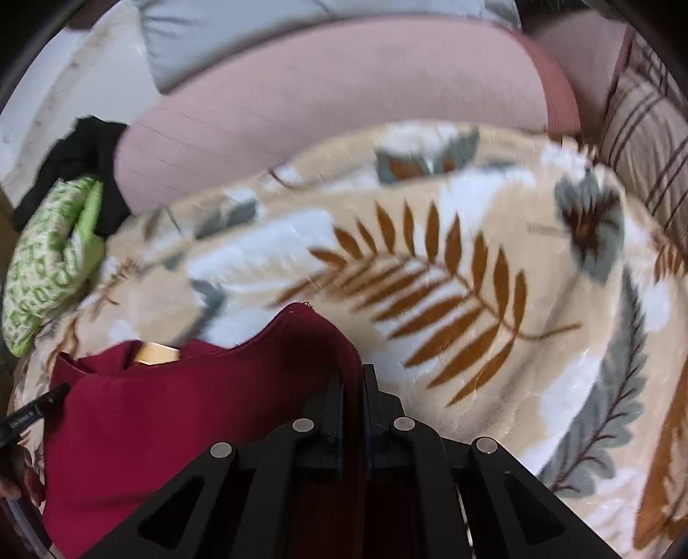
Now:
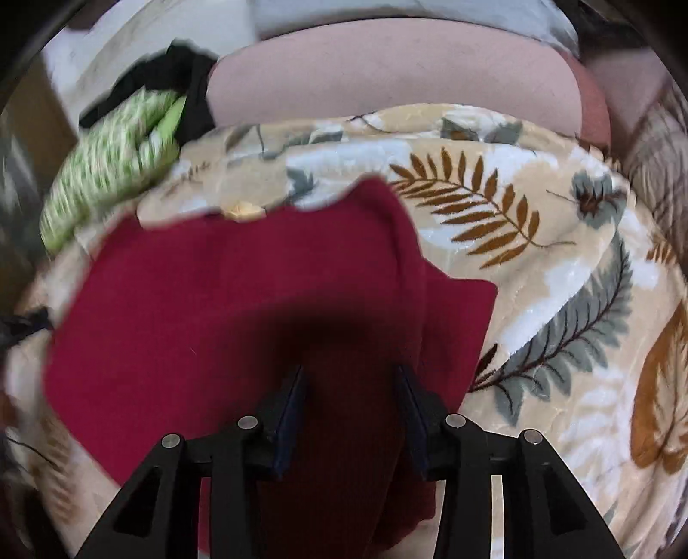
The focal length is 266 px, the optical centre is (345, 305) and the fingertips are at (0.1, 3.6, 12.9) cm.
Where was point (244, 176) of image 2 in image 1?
[155, 291]
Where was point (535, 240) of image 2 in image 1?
[525, 328]
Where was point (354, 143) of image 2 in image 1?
[261, 226]
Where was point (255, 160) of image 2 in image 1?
[161, 269]
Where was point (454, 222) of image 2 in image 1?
[407, 332]
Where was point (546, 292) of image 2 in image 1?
[542, 431]
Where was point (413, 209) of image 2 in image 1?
[348, 320]
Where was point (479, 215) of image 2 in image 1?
[442, 307]
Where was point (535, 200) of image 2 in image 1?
[515, 251]
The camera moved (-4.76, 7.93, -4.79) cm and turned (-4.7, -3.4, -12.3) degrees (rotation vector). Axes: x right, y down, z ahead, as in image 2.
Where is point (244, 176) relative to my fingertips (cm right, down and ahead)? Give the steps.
In image 1: (155, 291)
Lens distortion: too large to triangulate
Estimated depth ≈ 25.9 cm
Right of the camera ≈ -11.4 cm
Down from the camera ≈ -14.5 cm
Offset = (right, down, depth) - fingertips = (-11.4, -14.5, 25.9) - (0.1, 3.6, 12.9) = (-11.5, -18.1, 13.0) cm
Between the fingers? no
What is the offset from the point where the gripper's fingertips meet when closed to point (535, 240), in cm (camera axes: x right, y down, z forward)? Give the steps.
In image 1: (525, 328)
Lens distortion: too large to triangulate
Estimated depth ≈ 17.2 cm
Right of the camera ≈ 15.6 cm
Down from the camera ≈ -5.3 cm
Offset = (right, down, depth) - fingertips = (15.6, -5.3, 17.2) - (0.1, 3.6, 12.9) = (15.5, -8.9, 4.3) cm
Between the fingers? no
